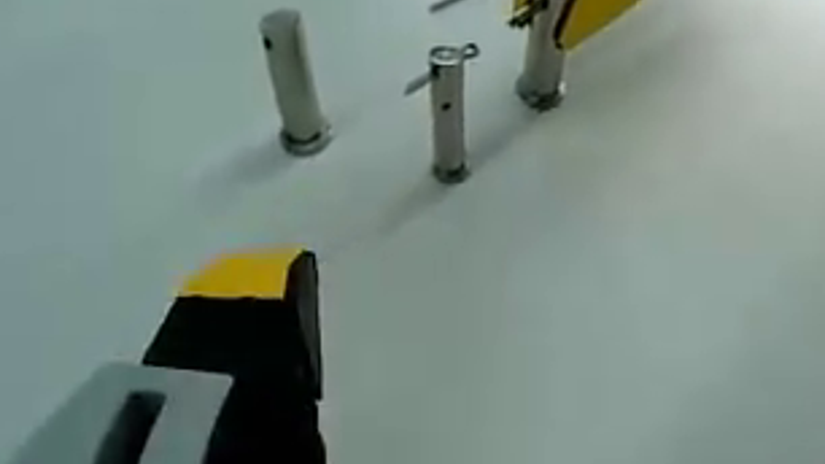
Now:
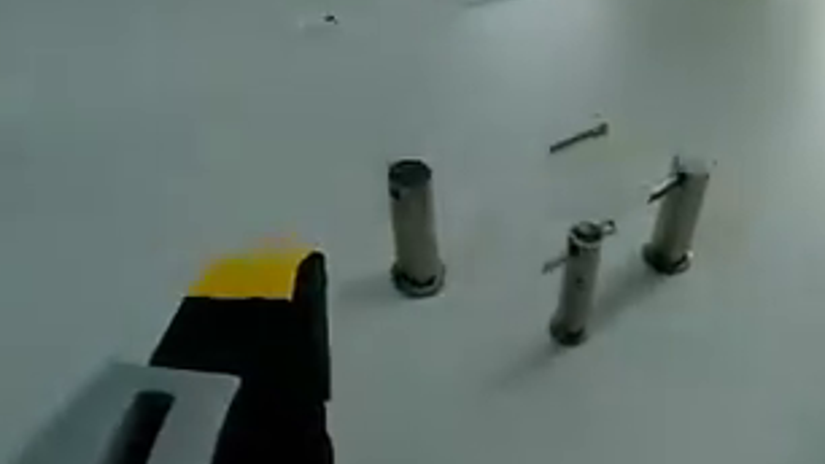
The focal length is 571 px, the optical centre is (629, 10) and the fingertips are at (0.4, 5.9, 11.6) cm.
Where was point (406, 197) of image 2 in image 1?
[276, 46]
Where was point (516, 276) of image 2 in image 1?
[399, 127]
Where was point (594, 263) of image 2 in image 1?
[458, 84]
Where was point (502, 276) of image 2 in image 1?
[385, 127]
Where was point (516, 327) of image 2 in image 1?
[399, 172]
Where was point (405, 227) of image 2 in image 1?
[282, 82]
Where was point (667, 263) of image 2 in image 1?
[539, 97]
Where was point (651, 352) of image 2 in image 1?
[529, 181]
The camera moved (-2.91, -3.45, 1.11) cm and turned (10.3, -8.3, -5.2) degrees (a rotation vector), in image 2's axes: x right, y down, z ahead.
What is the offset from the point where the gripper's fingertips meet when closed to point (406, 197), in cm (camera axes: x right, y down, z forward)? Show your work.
Same point in image 1: (276, 46)
Lens distortion: too large to triangulate
Depth ≈ 20.8 cm
Right of the camera ≈ -9.0 cm
Down from the camera ≈ 7.5 cm
Offset = (right, down, depth) − fingertips = (-9.0, 7.5, 20.8) − (0.4, 5.9, 11.6) = (-9.4, 1.6, 9.2) cm
Is that point where the fingertips would close? no
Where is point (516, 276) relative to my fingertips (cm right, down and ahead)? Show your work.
Same point in image 1: (399, 127)
Lens distortion: too large to triangulate
Depth ≈ 25.3 cm
Right of the camera ≈ -5.5 cm
Down from the camera ≈ 12.9 cm
Offset = (right, down, depth) − fingertips = (-5.5, 12.9, 25.3) − (0.4, 5.9, 11.6) = (-5.9, 7.0, 13.7) cm
Is that point where the fingertips would close? no
